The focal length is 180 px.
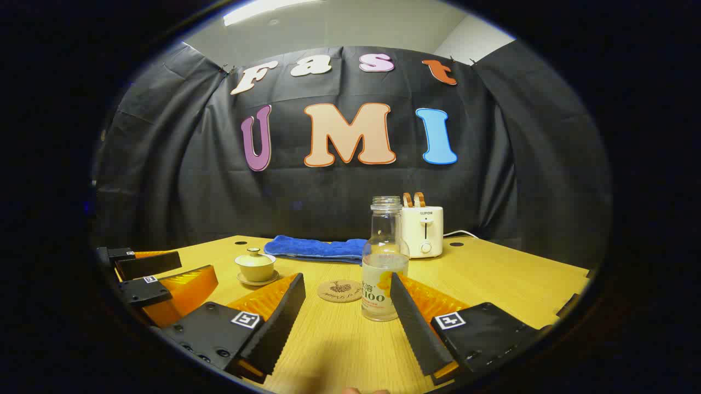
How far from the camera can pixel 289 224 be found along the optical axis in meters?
0.786

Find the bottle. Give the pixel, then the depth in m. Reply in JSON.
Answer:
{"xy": [384, 260], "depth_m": 0.207}

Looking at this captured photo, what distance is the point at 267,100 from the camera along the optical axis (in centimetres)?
73.3

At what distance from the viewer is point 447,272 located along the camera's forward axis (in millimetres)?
372

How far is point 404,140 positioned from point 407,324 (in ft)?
2.513

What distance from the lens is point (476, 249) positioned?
1.670ft

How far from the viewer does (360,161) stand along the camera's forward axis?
72.0 cm

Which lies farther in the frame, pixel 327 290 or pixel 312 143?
pixel 312 143

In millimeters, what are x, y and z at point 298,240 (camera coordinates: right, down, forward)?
(-206, 172, 646)

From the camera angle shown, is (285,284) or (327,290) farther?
(327,290)

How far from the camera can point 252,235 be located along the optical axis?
814 millimetres

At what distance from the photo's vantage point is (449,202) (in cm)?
71.1

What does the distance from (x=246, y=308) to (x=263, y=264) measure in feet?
0.909

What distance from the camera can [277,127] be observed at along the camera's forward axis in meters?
0.736

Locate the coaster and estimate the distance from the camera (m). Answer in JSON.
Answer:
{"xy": [340, 290], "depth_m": 0.317}

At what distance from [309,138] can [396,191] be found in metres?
0.473

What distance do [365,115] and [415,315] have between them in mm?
808

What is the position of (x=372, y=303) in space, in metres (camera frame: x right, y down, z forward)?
(0.031, 0.167, 0.211)

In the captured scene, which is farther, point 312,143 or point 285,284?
point 312,143
